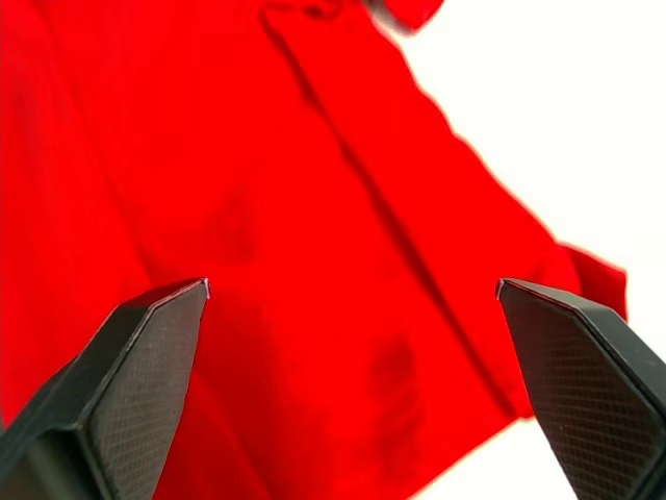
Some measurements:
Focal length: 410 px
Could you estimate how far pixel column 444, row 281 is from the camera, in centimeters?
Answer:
15.2
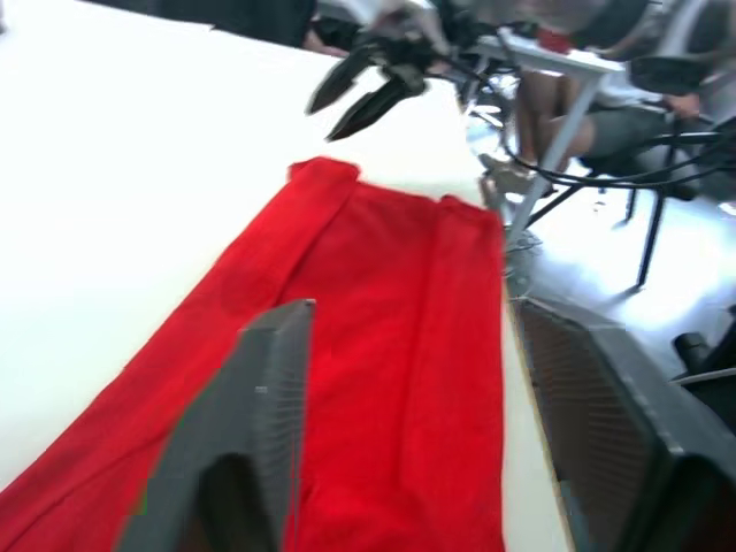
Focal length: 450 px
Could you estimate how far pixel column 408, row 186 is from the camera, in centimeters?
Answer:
43.8
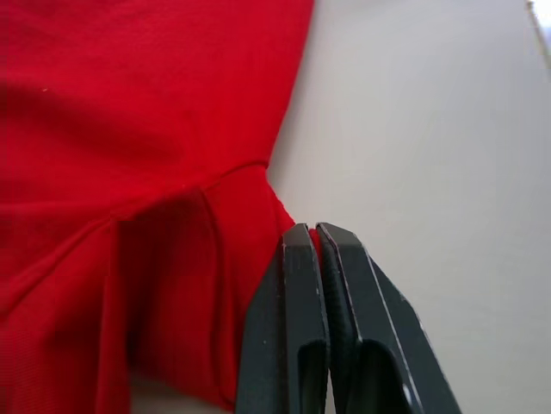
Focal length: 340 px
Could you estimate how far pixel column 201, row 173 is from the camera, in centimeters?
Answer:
11.8
